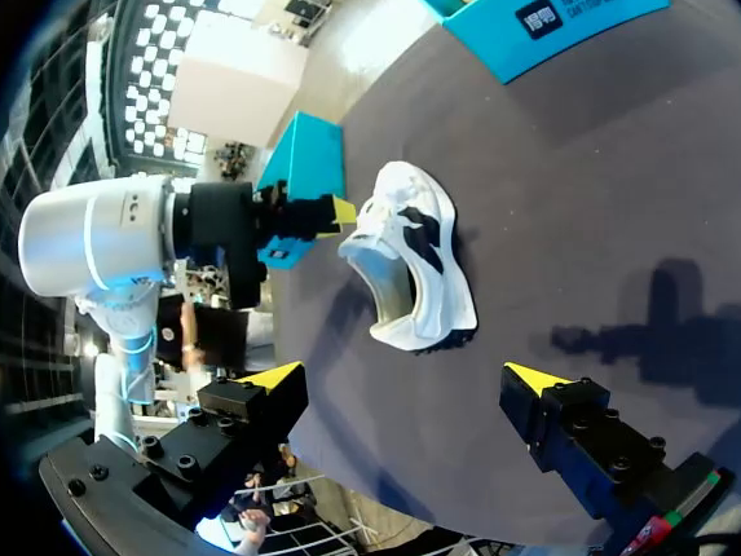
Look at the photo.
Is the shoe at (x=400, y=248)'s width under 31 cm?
yes
